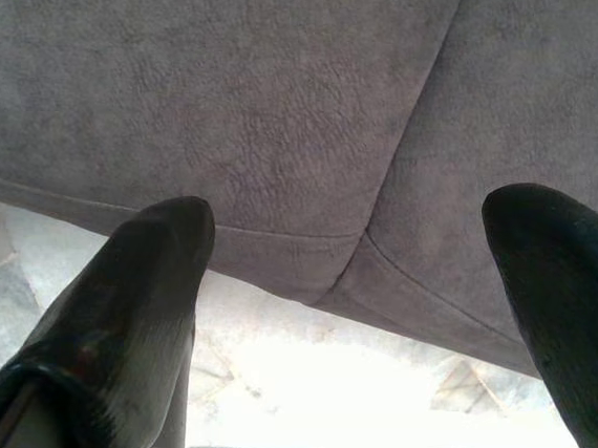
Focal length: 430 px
In camera coordinates, the point at (x=406, y=265) has a depth of 25.1 cm.
The point at (x=485, y=49) is at a depth of 22.4 cm.
The depth of the point at (x=157, y=269) is 6.7 cm.
Looking through the camera, the point at (x=260, y=19) is about 18.9 cm away.
Measured point to point, the point at (x=260, y=19) and the point at (x=157, y=269) are 15.7 cm apart.
The point at (x=500, y=61) is at a depth of 22.5 cm.
